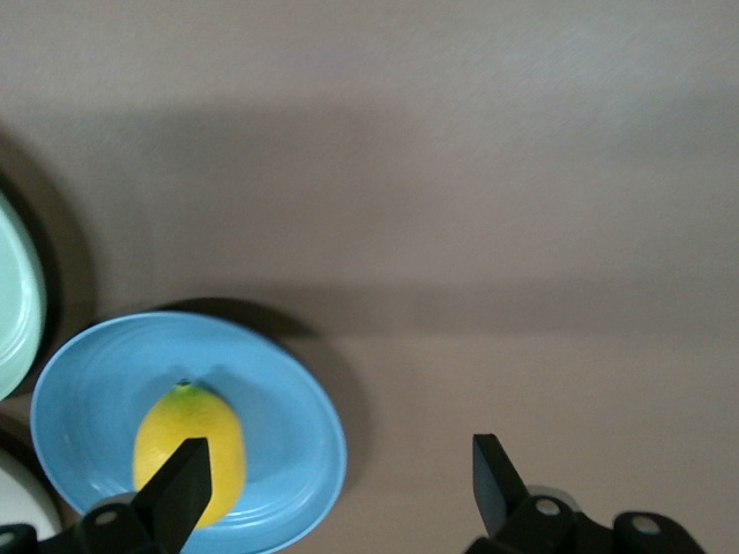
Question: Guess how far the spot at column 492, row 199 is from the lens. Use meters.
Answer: Approx. 0.247 meters

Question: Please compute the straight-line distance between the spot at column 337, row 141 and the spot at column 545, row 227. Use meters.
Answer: Approx. 0.126 meters

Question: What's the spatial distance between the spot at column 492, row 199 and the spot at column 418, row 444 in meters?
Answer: Approx. 0.175 meters

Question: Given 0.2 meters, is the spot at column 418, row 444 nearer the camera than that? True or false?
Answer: False

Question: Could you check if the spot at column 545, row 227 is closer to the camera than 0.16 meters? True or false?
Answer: False

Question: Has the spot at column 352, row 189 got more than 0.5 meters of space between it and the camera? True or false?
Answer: False

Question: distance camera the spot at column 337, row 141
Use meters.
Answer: Approx. 0.238 meters

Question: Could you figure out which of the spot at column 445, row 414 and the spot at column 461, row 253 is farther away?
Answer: The spot at column 445, row 414

